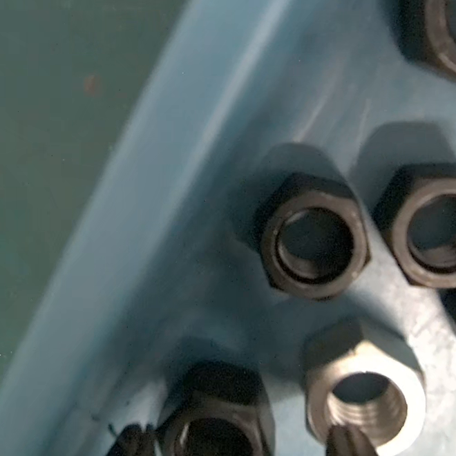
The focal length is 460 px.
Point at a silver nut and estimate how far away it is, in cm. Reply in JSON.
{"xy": [361, 368], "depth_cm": 8.9}
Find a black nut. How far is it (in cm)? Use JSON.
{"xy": [218, 429], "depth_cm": 10.0}
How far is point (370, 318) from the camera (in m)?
0.095
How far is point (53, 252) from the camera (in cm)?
10.2
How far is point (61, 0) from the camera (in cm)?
8.9
